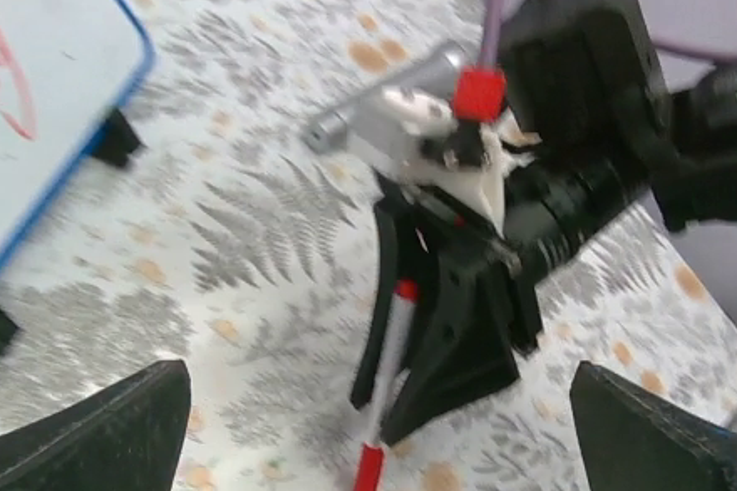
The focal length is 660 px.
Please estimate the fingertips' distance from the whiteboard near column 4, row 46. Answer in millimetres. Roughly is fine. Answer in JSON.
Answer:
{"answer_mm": 330}
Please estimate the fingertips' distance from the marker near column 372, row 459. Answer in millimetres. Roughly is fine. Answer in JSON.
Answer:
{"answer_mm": 240}
